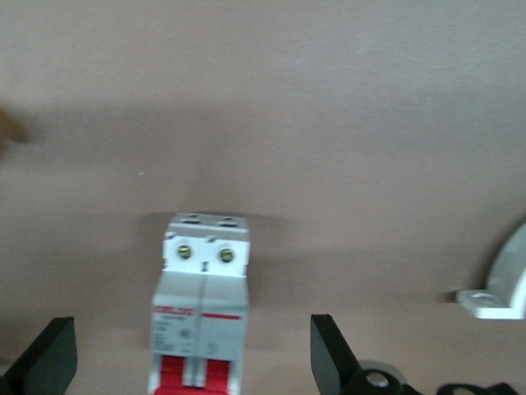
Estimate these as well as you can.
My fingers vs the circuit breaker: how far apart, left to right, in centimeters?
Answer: Looks like 0.3 cm right.
